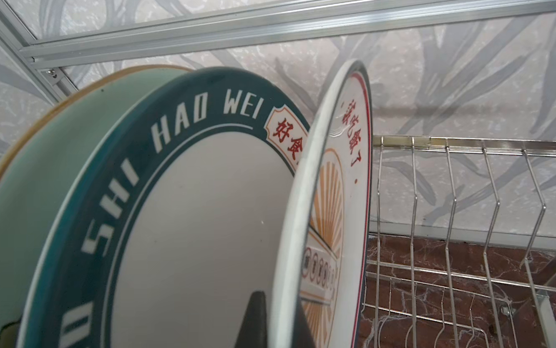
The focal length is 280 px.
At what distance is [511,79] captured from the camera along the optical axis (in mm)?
308

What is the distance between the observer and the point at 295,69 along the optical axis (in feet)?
1.180

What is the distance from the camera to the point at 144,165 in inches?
4.05

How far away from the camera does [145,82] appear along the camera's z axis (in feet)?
0.421

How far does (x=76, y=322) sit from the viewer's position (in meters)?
0.081

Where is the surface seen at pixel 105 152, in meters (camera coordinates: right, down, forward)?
(-0.052, -0.006, 0.084)

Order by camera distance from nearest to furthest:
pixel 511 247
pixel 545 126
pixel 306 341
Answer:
1. pixel 306 341
2. pixel 545 126
3. pixel 511 247

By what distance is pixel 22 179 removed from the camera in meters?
0.095

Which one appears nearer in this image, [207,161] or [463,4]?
[207,161]

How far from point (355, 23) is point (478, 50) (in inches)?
5.52

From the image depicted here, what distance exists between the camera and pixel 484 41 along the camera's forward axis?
0.932ft

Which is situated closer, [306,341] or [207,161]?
[306,341]

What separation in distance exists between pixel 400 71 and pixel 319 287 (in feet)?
0.902

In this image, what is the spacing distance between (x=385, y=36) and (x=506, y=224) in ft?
1.279

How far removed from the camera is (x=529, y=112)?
13.06 inches

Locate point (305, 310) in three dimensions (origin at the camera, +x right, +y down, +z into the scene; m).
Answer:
(0.014, 0.062, 0.143)

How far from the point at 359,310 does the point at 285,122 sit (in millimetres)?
130

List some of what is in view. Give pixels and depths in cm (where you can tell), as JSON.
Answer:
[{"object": "teal-rimmed white plate", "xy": [192, 224]}, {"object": "pale teal plate", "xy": [23, 204], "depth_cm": 9.5}]
